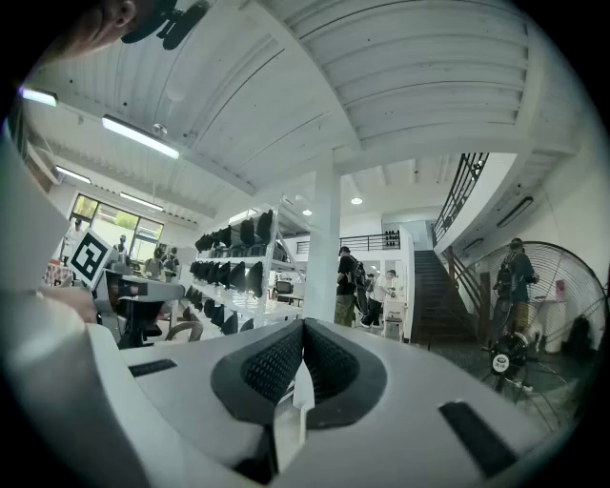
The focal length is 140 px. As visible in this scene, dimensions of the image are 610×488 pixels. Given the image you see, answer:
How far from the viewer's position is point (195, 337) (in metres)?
1.088

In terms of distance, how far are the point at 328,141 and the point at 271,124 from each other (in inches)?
26.06

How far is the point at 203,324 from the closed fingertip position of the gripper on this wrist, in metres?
1.810

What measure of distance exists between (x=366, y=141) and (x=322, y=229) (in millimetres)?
1108

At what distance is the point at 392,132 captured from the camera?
1.148 meters

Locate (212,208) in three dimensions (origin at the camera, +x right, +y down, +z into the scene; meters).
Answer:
(-2.337, -0.907, 3.147)

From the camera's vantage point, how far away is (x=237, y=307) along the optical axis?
1058 mm

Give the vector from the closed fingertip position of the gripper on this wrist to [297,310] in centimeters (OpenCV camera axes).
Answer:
(-7.1, 57.3, 119.0)

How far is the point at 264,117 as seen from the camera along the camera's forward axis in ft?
3.813

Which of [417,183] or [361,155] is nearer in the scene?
[361,155]

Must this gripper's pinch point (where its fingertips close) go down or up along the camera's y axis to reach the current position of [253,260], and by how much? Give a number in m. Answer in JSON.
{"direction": "down", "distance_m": 0.071}

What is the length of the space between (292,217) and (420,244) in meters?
6.788

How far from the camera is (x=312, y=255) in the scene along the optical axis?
4.304 ft

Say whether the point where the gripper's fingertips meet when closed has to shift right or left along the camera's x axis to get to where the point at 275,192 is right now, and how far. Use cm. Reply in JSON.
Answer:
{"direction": "left", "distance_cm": 43.2}

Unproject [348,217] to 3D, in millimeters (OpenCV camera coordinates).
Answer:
(2184, -1387, 7167)

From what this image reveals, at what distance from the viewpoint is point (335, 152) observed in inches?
59.01

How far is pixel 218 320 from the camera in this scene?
3.654 ft

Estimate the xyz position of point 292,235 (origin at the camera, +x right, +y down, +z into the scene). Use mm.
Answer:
(-167, -105, 1717)

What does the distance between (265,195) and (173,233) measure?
12.956ft

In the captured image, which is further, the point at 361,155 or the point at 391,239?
the point at 391,239

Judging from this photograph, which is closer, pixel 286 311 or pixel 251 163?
pixel 286 311

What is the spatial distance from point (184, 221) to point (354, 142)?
5258mm

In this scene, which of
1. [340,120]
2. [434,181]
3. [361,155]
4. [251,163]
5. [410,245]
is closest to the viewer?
[340,120]

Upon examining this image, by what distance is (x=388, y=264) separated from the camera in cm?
588.2

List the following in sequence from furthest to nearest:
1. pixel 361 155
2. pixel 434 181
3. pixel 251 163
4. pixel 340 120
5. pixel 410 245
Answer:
pixel 434 181 → pixel 410 245 → pixel 251 163 → pixel 361 155 → pixel 340 120

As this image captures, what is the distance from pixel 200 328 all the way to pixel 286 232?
1.425 metres

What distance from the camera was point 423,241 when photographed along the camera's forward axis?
17.827ft
